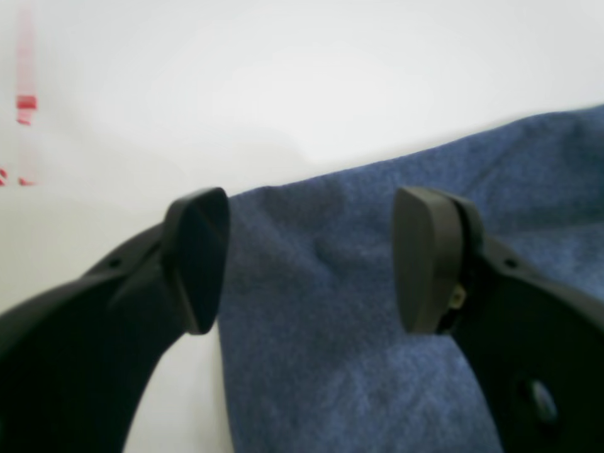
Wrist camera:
The z-distance from the camera to the spot at [279, 258] is 0.157 metres.
In this image, the depth of the spot at [114, 68] is roughly 0.172 metres.
The estimated distance from the spot at [279, 258] to the spot at [355, 267] is 0.035 metres.
Seen from the camera, the spot at [355, 267] lies at a depth of 0.154 metres.
The spot at [144, 125] has a depth from the camera of 0.169 metres.
The photo places the spot at [240, 185] at a depth of 0.164 metres.
